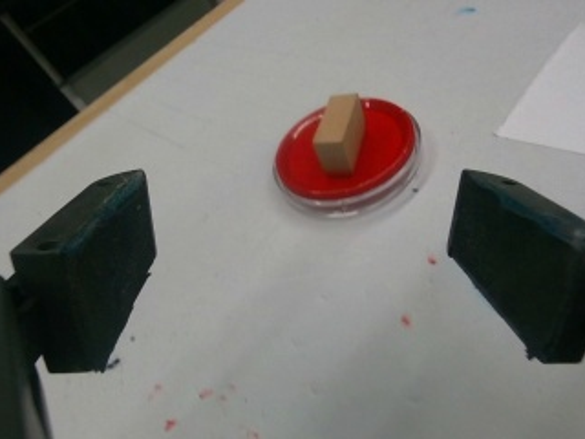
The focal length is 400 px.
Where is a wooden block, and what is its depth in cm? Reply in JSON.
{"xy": [339, 132], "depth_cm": 18.4}
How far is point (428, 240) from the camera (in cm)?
17.6
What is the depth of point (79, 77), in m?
1.55
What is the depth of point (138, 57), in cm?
169.1
